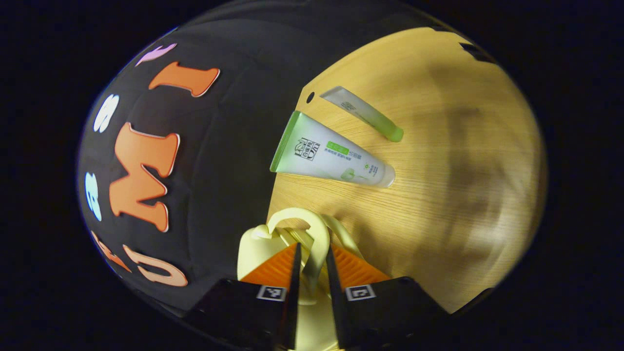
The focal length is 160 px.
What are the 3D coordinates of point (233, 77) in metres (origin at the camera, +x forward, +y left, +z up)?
(0.405, 0.287, 0.428)

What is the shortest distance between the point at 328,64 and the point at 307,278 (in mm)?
655

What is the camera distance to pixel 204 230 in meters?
0.401

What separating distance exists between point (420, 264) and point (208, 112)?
2.159ft

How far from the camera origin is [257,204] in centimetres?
52.1

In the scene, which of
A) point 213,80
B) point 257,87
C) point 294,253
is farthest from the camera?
point 257,87

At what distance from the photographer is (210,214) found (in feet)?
1.373

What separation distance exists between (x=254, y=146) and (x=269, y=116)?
0.511 feet

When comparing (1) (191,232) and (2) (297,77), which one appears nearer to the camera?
(1) (191,232)

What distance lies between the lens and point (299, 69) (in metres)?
0.431

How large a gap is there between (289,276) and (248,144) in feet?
1.662

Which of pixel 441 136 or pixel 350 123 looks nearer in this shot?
pixel 441 136

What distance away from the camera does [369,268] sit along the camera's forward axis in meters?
0.088

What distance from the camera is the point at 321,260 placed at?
11.0 centimetres

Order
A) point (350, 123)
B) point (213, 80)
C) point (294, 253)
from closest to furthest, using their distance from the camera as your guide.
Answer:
point (294, 253) → point (350, 123) → point (213, 80)

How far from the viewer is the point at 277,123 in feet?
1.845

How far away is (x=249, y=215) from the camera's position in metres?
0.503

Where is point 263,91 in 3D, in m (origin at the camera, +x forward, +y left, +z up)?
(0.478, 0.181, 0.372)

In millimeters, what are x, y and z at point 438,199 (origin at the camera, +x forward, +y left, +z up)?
(132, -143, -26)

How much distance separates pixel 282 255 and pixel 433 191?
0.175m

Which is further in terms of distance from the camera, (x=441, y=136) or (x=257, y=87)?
(x=257, y=87)

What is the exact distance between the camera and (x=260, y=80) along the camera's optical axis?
1.449ft

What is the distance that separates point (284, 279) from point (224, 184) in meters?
0.459
